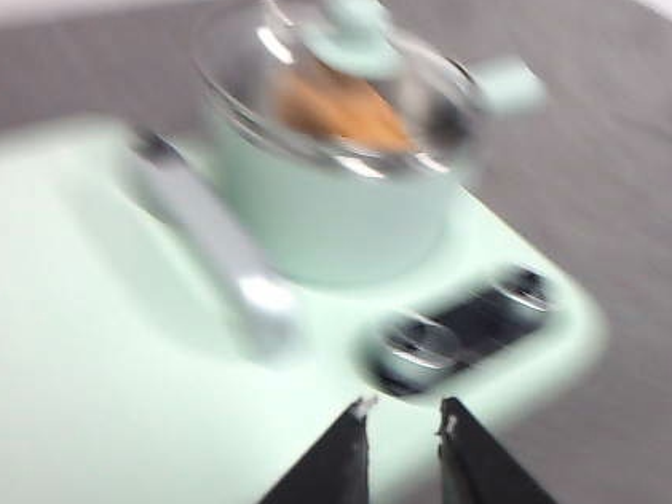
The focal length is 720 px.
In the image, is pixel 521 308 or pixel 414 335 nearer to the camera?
pixel 414 335

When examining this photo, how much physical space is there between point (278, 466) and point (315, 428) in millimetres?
23

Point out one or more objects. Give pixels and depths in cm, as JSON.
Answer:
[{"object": "small steamer", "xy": [347, 193], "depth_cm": 36.0}]

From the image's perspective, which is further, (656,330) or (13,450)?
(656,330)

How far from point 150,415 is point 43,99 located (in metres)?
0.394

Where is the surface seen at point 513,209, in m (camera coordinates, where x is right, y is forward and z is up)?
(0.144, 0.579, 0.035)

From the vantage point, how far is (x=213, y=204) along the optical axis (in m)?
0.345

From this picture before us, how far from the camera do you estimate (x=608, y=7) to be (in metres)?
0.919

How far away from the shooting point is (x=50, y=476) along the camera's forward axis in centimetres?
28.5

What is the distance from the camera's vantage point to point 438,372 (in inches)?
14.05

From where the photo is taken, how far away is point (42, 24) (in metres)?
0.697

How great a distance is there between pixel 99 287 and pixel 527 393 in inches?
8.66

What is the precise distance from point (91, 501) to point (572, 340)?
0.258 m

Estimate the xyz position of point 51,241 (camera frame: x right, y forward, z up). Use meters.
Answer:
(-0.140, 0.378, 0.005)

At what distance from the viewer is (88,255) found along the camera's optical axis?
372 millimetres

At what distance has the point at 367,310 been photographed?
1.312 feet

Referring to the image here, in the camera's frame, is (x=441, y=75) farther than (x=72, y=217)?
Yes

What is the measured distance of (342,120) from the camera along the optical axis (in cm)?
39.4
